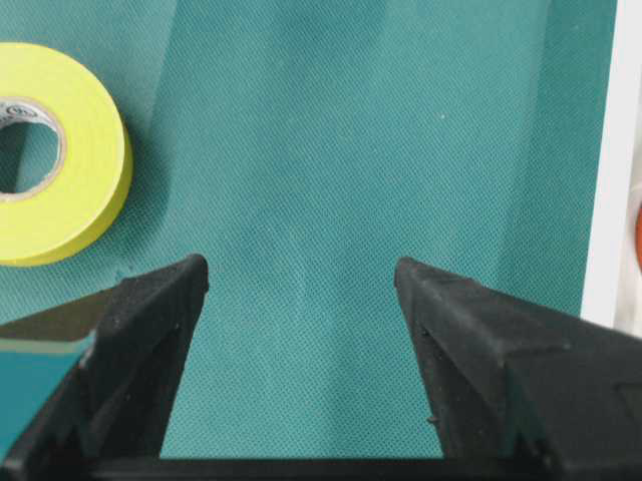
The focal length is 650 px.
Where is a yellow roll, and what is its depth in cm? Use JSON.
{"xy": [50, 220], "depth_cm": 21.2}
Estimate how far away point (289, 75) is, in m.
0.250
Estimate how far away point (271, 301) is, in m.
0.236
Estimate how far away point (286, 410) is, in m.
0.230
